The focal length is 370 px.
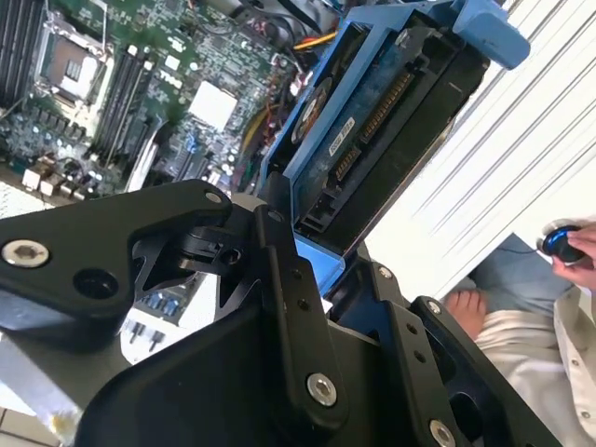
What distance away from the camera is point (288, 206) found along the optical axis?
0.422 ft

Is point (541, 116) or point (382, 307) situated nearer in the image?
point (382, 307)

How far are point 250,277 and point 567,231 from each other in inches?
28.72

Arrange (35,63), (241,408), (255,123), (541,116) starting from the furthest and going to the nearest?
(541,116), (35,63), (255,123), (241,408)

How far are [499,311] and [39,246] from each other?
0.955m

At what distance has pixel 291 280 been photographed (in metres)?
0.086

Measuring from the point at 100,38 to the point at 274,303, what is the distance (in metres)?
0.450

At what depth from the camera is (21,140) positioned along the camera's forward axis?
1.533ft

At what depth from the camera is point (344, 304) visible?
0.390ft

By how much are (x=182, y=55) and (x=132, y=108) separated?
8.7 cm

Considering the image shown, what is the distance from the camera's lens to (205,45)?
1.331ft

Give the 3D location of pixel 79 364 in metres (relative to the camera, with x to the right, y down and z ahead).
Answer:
(-0.037, 0.024, 0.062)

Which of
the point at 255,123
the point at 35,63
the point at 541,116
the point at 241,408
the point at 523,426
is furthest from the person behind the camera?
the point at 541,116

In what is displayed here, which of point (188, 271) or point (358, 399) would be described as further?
point (188, 271)

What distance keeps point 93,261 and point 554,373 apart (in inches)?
36.81

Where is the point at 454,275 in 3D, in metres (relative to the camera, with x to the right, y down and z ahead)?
(0.252, 0.084, 0.588)

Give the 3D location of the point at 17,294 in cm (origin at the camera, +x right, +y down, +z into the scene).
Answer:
(-4.4, 1.1, 5.8)

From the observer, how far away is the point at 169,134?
457mm

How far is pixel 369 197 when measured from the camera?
0.117 m

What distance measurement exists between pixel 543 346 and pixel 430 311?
2.920ft

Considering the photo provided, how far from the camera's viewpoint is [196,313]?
1.349 feet

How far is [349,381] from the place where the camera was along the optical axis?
77 millimetres
